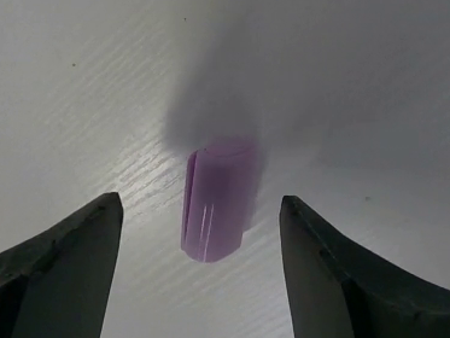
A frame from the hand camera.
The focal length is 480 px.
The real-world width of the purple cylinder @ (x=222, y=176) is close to 2.5 cm.
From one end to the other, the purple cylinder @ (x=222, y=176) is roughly 4.7 cm.
